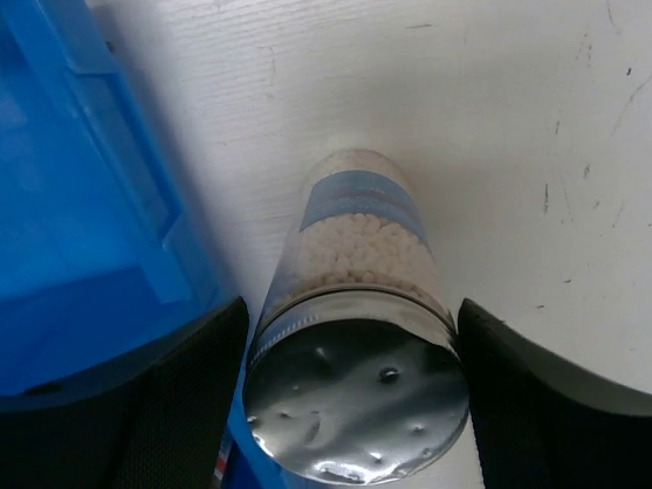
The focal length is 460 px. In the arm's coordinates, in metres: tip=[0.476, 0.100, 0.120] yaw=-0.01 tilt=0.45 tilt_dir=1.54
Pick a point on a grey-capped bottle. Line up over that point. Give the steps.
Grey-capped bottle: at (354, 413)
Spot straight below the gripper: (352, 307)
Gap right in the image ≈ 0.002 m
Gap up in the image ≈ -0.002 m
Image right, in the arm's axes = (cos(yaw), sin(yaw)) = (cos(-0.01), sin(-0.01)) = (1.000, -0.010)
Image up, in the arm's axes = (-sin(yaw), cos(yaw)) = (0.010, 1.000)
Move = gap right · image right + gap up · image up = 0.002 · (1.000, -0.010) + (-0.002) · (0.010, 1.000) = (0.002, -0.002) m
New position = tip + move = (0.476, 0.100) + (0.002, -0.002) = (0.478, 0.098) m
Distance to move = √(0.002² + (-0.002)²) = 0.003 m
Already lined up (within 0.02 m)? 0.003 < 0.02, so yes
